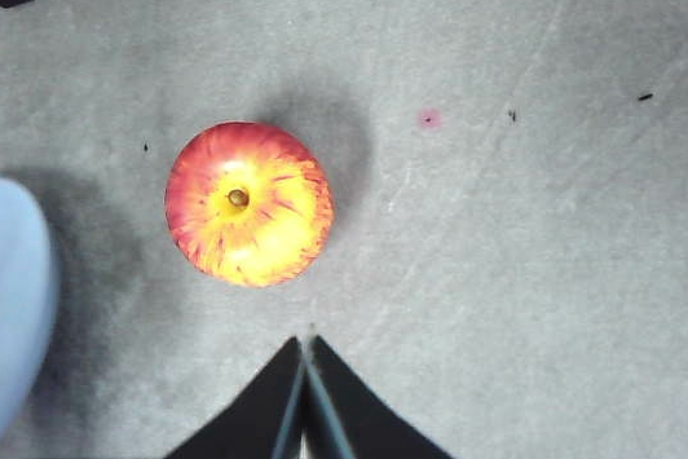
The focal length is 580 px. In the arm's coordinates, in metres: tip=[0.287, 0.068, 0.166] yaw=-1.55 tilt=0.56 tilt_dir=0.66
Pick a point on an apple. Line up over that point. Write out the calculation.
Apple: at (248, 204)
Spot straight below the gripper: (419, 314)
Gap right in the picture: about -0.062 m
Gap up in the picture: about 0.047 m
Picture right, in the arm's axes = (cos(yaw), sin(yaw)) = (cos(-1.55), sin(-1.55)) = (0.021, -1.000)
Picture up, in the arm's axes = (-sin(yaw), cos(yaw)) = (1.000, 0.021)
Move = gap right * picture right + gap up * picture up = -0.062 * (0.021, -1.000) + 0.047 * (1.000, 0.021) = (0.046, 0.063) m
Goal = tip + move = (0.287, 0.068) + (0.046, 0.063) = (0.333, 0.131) m
Length of the move = sqrt(0.046^2 + 0.063^2) = 0.078 m
Lined up already (within 0.02 m)? 0.078 >= 0.02, so no
